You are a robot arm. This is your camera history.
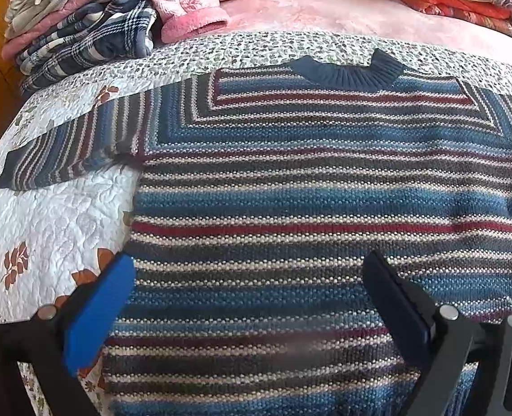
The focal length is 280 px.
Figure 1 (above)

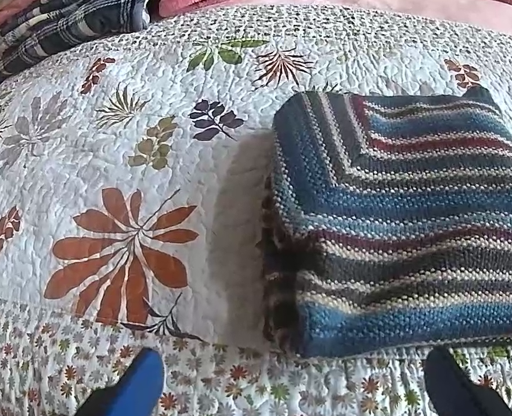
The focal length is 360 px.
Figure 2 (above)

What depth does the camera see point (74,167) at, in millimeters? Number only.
419
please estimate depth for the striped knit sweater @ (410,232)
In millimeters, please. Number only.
252
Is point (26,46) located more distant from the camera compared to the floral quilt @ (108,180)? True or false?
true
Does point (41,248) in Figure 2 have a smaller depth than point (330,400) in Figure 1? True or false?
false
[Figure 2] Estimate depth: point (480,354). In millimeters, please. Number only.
229
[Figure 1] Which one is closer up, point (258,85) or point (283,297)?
point (283,297)
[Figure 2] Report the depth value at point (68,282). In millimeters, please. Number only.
324
